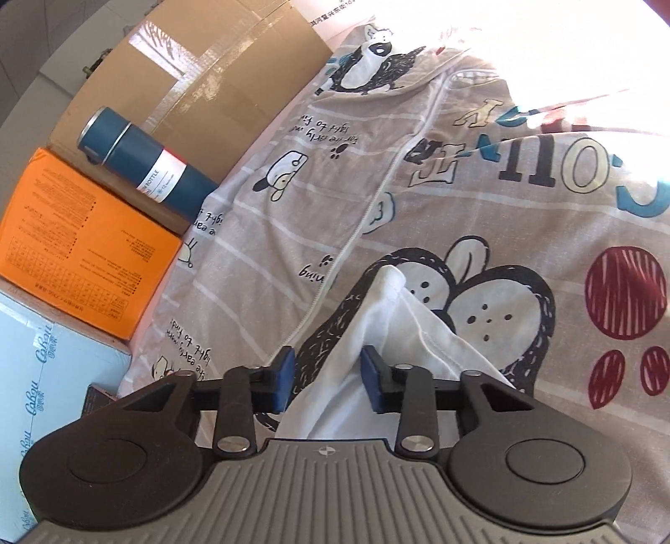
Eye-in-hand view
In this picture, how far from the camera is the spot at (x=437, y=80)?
23 cm
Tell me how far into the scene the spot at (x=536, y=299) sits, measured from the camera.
12 cm
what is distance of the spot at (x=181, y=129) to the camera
38 cm
